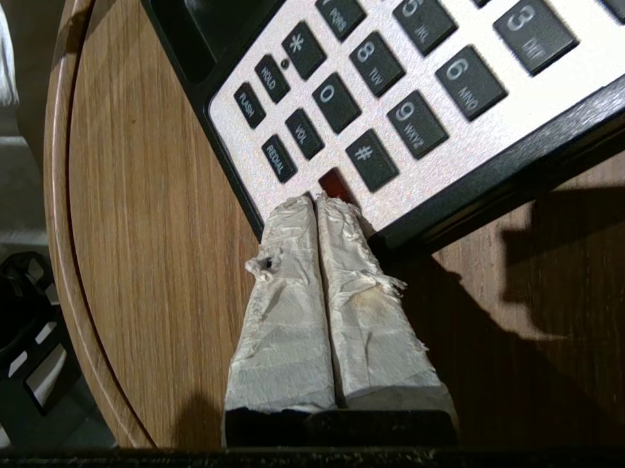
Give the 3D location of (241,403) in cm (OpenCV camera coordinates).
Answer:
(-1.2, 2.9, 6.9)

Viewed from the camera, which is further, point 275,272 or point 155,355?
point 155,355

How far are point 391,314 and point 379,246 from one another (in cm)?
3.4

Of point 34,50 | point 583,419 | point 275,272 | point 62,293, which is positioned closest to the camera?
point 275,272

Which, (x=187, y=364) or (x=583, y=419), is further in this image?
(x=187, y=364)

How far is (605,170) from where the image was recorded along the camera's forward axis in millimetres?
126

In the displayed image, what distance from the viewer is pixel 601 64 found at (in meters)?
0.091

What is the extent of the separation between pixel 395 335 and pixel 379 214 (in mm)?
44

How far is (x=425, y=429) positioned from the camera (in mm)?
67

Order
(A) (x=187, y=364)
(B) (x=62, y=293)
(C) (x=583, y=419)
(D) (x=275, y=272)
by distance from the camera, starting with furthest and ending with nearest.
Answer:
1. (B) (x=62, y=293)
2. (A) (x=187, y=364)
3. (C) (x=583, y=419)
4. (D) (x=275, y=272)

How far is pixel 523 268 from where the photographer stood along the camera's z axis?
0.138 m

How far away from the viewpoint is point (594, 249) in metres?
0.128

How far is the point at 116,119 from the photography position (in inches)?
9.17

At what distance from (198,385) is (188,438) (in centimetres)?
2.9

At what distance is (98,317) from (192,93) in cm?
15.4

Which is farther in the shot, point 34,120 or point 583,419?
point 34,120

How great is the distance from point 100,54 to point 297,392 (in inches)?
9.71

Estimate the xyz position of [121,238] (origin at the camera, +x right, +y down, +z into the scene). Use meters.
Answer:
(-0.112, 0.003, 0.234)

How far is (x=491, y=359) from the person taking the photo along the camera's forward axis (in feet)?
0.471

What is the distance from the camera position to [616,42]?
0.292 feet

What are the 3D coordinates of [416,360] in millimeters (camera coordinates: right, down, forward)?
(19, 23, 78)

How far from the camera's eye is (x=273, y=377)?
0.239ft

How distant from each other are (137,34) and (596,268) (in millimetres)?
232
